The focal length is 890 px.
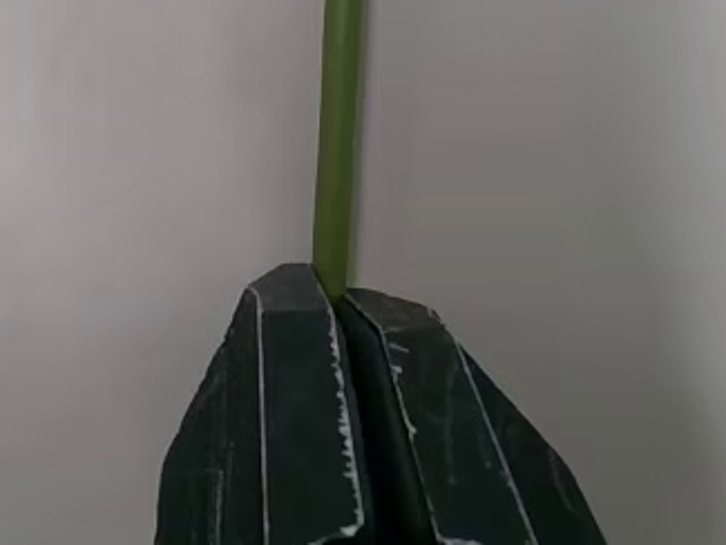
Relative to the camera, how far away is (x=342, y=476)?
0.06m

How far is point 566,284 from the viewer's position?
11.1 centimetres

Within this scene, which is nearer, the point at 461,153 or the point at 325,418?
the point at 325,418

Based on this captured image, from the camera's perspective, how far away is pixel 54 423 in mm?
103

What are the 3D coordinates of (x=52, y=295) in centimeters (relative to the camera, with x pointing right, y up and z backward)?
(-3.7, -0.3, -10.2)

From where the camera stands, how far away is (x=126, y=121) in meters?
0.10

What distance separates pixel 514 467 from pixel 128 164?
60mm

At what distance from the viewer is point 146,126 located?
0.339ft

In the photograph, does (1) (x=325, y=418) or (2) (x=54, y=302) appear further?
(2) (x=54, y=302)

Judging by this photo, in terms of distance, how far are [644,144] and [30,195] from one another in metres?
0.07

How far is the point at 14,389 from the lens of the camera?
102 mm

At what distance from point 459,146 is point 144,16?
1.60 inches

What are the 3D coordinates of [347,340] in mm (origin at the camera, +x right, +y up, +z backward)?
(-2, -6, -81)

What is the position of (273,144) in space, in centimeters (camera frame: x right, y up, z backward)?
(-1.1, 1.6, -10.6)

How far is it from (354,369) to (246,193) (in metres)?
0.04

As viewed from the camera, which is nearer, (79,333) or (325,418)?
(325,418)

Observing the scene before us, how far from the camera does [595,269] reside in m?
0.11

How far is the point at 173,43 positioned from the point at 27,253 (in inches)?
1.20

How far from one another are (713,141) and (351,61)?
0.157 ft

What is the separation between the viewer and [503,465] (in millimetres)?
67

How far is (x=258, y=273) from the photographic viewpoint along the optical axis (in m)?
0.11
